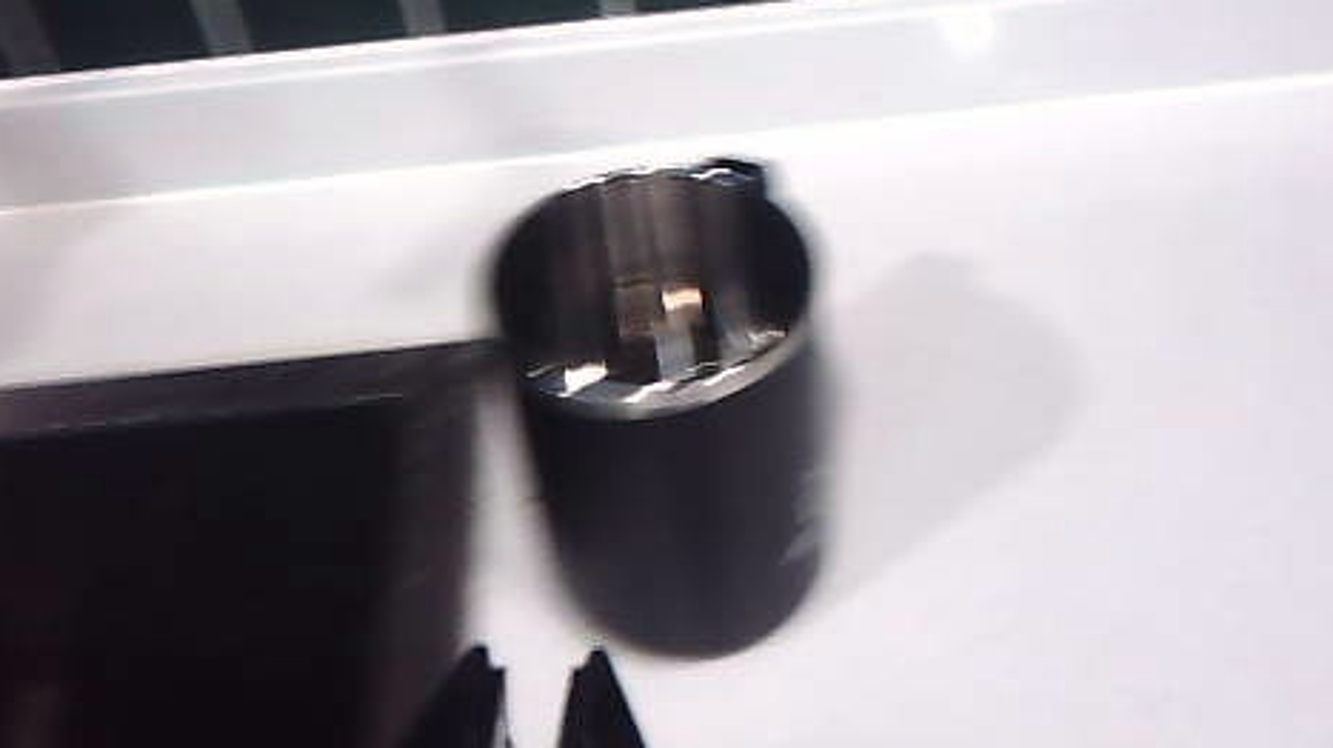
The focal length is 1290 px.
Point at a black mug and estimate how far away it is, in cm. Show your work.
Position in the image: (649, 286)
Endpoints: (639, 172), (697, 651)
Size in pixels = sqrt((697 - 639)**2 + (651 - 172)**2) = 482 px
Physical size ~ 12.9 cm
Distance from the camera = focal length * physical size / size in pixels = 1290 * 12.9 / 482 = 34.5 cm
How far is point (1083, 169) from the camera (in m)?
0.504
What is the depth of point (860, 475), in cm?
39.8
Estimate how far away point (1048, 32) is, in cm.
51.3
